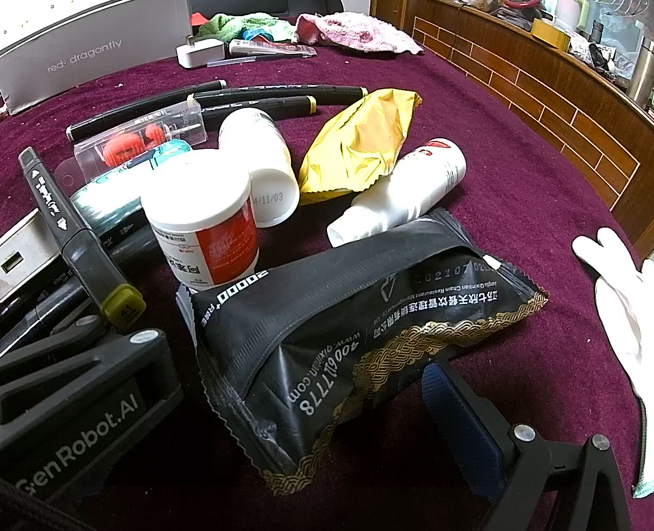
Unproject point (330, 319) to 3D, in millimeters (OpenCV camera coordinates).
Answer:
(1, 14, 81)

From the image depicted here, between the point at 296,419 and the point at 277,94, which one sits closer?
the point at 296,419

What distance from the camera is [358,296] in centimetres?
8.5

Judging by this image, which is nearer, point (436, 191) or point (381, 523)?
point (381, 523)

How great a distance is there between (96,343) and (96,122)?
227 mm

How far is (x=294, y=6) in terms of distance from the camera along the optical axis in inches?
42.21

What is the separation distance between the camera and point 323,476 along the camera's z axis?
90 mm

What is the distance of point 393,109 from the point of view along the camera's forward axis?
15.1 centimetres

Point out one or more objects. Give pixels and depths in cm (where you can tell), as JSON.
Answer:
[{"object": "wooden sideboard", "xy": [536, 66]}, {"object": "yellow packet", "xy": [359, 144], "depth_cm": 13.0}, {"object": "black foil packet", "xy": [353, 338], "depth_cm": 9.0}]

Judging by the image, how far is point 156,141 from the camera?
17.4cm

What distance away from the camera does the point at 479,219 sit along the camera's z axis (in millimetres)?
173

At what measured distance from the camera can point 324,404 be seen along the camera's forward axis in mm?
72

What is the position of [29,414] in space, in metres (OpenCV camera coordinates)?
(-0.052, 0.027, 0.034)

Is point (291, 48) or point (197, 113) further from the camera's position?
point (291, 48)

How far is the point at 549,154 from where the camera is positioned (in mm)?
241

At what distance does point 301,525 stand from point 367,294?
0.255ft

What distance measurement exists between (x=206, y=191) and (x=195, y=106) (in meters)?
0.13

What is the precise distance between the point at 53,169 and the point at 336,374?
256 mm
